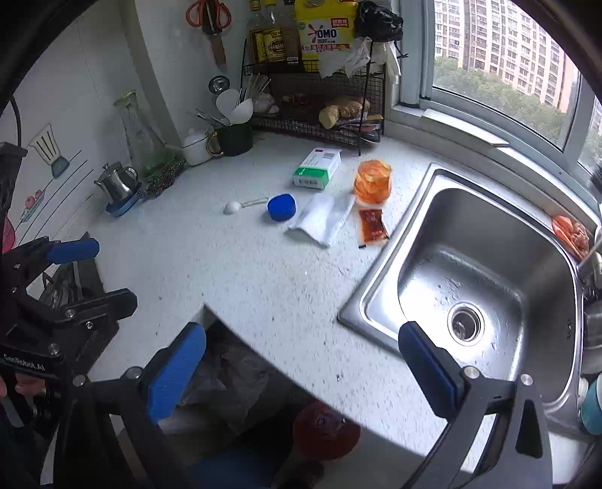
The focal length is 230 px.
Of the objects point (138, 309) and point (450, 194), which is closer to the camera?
point (138, 309)

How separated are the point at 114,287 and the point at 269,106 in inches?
22.97

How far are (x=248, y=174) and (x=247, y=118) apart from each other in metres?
0.126

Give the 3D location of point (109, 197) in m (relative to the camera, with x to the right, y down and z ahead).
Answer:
(-0.485, -0.156, 0.412)

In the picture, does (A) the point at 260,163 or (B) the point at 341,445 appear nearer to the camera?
(A) the point at 260,163

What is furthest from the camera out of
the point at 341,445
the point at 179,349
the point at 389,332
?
the point at 341,445

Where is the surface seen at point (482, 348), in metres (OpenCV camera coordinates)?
(0.394, 0.194, 0.357)

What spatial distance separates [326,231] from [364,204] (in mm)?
86

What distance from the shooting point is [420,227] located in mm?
320

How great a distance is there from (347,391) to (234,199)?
1.171ft

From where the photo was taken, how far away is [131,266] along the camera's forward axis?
12.97 inches

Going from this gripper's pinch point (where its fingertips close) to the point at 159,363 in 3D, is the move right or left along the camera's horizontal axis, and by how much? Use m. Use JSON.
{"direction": "left", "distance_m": 0.056}

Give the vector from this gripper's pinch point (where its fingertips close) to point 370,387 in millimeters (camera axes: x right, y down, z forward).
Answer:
(69, 94, 71)

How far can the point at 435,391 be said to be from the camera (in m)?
0.066

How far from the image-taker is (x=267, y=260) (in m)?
0.307

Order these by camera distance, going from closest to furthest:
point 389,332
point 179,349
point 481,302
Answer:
point 179,349, point 389,332, point 481,302

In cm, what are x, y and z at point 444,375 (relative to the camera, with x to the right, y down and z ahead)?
(5.2, 4.2, 6.4)

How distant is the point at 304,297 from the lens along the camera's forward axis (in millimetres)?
269

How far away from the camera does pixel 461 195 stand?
38.0 cm

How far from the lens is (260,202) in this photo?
37.9cm

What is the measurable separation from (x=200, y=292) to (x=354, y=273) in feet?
0.673

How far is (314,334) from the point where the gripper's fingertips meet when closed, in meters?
0.121

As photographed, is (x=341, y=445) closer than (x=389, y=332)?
No

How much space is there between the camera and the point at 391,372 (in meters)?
0.206

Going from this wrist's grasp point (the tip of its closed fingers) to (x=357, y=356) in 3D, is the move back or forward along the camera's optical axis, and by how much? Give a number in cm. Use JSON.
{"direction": "forward", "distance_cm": 9.2}

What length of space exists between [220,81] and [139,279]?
0.516m

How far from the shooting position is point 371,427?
17.5cm
